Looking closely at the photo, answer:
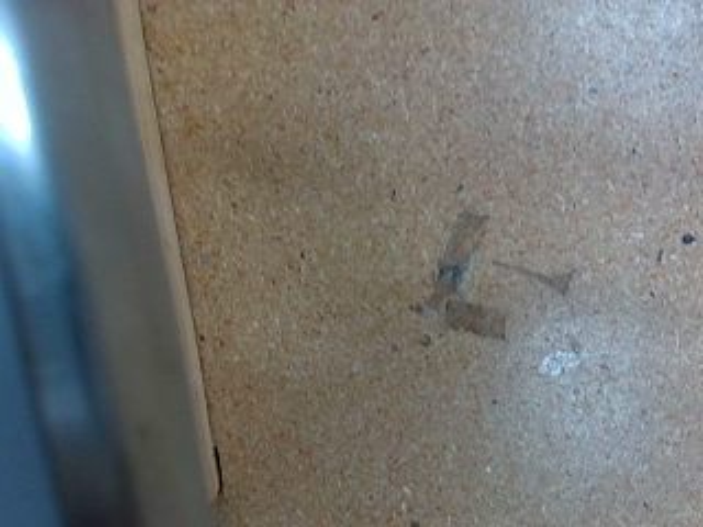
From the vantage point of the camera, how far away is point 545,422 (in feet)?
0.83

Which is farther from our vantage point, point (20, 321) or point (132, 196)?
point (132, 196)

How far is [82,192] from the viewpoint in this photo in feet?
0.72

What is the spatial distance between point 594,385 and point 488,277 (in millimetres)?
54

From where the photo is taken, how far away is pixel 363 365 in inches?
10.46

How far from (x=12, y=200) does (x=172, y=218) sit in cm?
7.6

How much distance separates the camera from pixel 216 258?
274mm

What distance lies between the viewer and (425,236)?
0.828ft

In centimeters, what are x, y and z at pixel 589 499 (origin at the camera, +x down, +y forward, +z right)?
(8.8, 25.2, 8.5)

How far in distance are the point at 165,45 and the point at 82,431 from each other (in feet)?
0.49

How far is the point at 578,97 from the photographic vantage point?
0.23m

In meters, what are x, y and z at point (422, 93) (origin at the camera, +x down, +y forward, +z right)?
(-0.061, 0.245, 0.022)

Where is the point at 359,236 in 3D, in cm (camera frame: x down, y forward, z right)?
(-1.0, 25.8, -0.1)

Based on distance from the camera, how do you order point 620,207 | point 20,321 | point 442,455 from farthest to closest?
point 442,455 → point 620,207 → point 20,321

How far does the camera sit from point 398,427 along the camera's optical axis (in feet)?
0.87

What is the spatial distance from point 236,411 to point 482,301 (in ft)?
0.37

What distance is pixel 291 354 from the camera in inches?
10.73

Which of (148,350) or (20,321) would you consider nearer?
(20,321)

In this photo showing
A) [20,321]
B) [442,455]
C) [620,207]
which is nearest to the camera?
[20,321]

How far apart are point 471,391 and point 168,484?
118mm

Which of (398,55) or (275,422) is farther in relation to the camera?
(275,422)

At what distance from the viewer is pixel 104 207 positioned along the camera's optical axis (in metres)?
0.23

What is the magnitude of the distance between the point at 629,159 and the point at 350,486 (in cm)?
16.5
